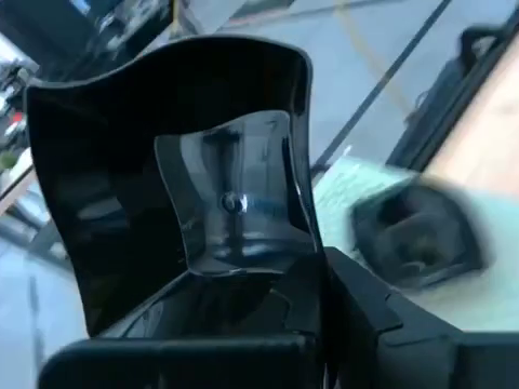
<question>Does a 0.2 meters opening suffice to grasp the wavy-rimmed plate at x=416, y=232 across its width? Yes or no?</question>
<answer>yes</answer>
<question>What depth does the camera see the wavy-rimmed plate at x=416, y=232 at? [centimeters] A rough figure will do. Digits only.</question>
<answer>24</answer>
